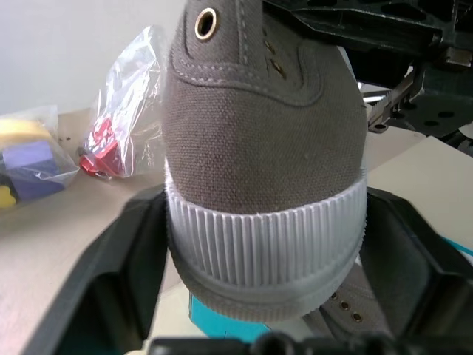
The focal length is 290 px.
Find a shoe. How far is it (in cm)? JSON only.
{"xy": [264, 122], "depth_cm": 6.9}
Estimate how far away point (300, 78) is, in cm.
8.0
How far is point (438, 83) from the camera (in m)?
0.093
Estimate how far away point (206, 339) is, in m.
0.049
